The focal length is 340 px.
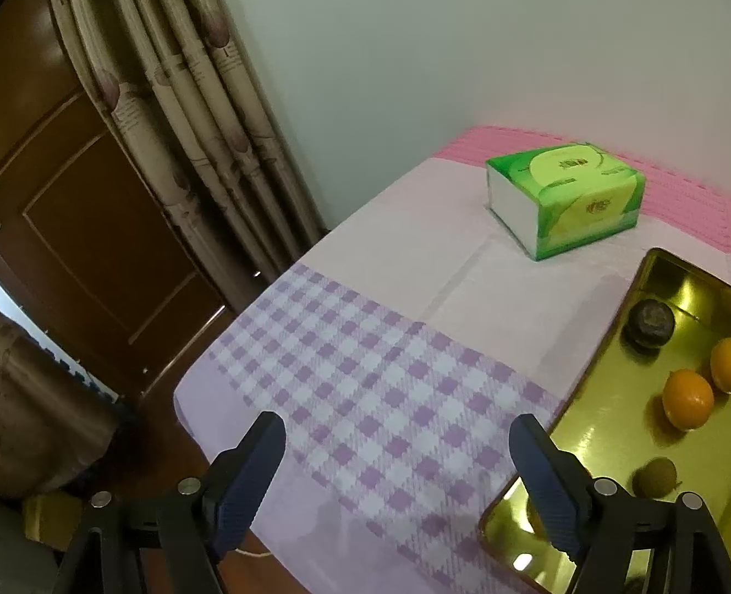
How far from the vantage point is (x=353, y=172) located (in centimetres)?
86.0

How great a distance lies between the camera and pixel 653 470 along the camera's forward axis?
0.12 m

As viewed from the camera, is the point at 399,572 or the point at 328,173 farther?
the point at 328,173

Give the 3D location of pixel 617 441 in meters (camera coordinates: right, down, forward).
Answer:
(0.153, 0.086, 0.150)

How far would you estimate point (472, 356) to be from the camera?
8.87 inches

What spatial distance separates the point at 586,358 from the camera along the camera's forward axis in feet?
0.64

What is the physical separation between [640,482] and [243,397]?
301mm

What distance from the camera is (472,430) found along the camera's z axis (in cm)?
19.0

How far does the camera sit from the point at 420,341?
0.813 feet

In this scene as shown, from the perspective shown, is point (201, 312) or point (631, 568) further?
point (201, 312)

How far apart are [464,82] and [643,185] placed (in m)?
0.36

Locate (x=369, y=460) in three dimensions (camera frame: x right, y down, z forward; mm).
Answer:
(1, 104, 200)

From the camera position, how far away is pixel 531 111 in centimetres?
41.7

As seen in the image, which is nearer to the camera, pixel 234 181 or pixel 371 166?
pixel 371 166

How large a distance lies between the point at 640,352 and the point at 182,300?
1242mm

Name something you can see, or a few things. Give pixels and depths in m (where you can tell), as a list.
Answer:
- brown door [65, 227]
- bench [395, 293]: 0.290 m
- small brown fruit [654, 478]: 0.115 m
- dark round fruit [650, 322]: 0.171 m
- purple checked cloth [373, 392]: 0.232 m
- green tissue pack [565, 205]: 0.230 m

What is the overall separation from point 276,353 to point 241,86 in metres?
0.88

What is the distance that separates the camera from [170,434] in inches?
36.16
